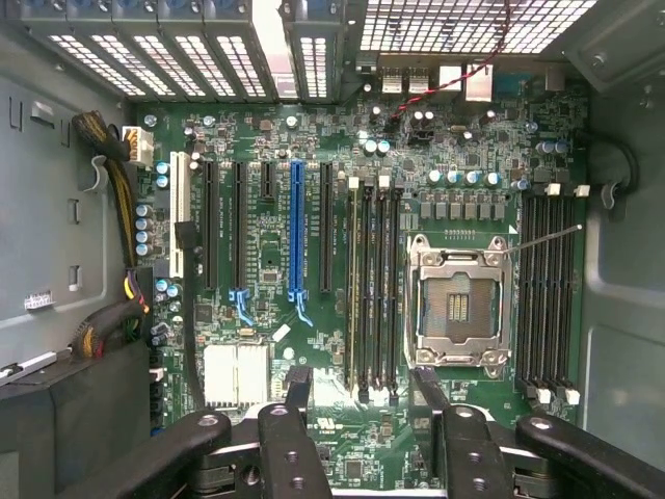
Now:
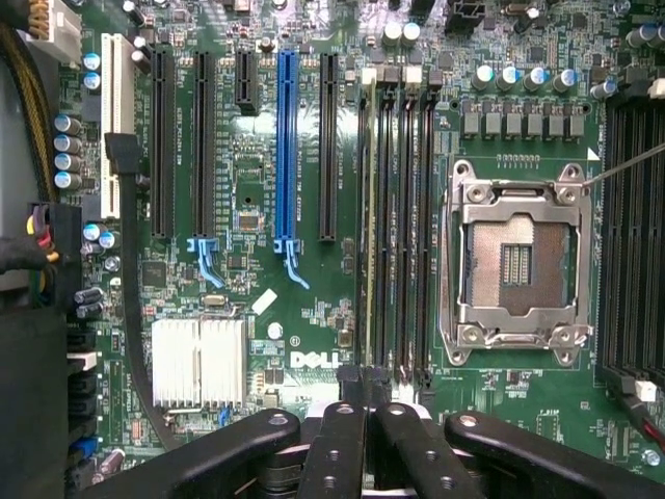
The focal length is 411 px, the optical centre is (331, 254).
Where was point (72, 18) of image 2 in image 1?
[149, 139]
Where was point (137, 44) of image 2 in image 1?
[194, 157]
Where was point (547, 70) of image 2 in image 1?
[479, 170]
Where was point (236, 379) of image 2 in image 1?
[262, 387]
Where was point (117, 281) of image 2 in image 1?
[178, 318]
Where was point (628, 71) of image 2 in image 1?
[536, 172]
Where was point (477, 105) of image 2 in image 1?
[430, 195]
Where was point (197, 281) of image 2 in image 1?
[234, 318]
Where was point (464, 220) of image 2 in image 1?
[421, 277]
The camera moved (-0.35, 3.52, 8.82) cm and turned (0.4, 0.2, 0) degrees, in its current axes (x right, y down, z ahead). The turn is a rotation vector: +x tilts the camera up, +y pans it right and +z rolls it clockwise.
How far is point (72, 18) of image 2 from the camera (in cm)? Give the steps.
In image 1: (149, 139)
Lens distortion: small
Corrected for the turn = (149, 139) rotated by (-0.4, -0.2, 0) degrees = (148, 142)
Shift in y = 142 - 18 = 124 px
Pixels from centre = 142 - 254 = -112 px
Depth = (focal length * move down - pixels from centre * move ahead) / shift = (411 * 3.52 - (-112) * 8.82) / 124 = (1446.72 - (-987.84)) / 124 = 2434.56 / 124 = 19.6 cm
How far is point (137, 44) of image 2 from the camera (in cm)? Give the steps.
In image 1: (194, 157)
Lens distortion: small
Corrected for the turn = (194, 157) rotated by (-0.4, -0.2, 0) degrees = (193, 160)
Shift in y = 160 - 44 = 116 px
Pixels from centre = 160 - 254 = -94 px
Depth = (focal length * move down - pixels from centre * move ahead) / shift = (411 * 3.52 - (-94) * 8.82) / 116 = (1446.72 - (-829.08)) / 116 = 2275.8 / 116 = 19.6 cm
